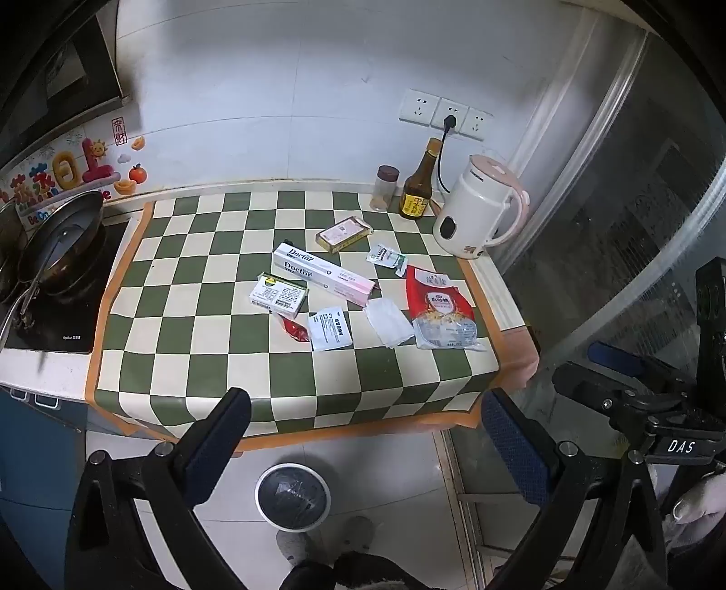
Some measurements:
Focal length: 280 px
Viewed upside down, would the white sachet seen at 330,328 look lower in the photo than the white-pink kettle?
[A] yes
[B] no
B
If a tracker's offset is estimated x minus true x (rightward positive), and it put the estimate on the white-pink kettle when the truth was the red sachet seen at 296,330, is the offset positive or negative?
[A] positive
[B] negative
A
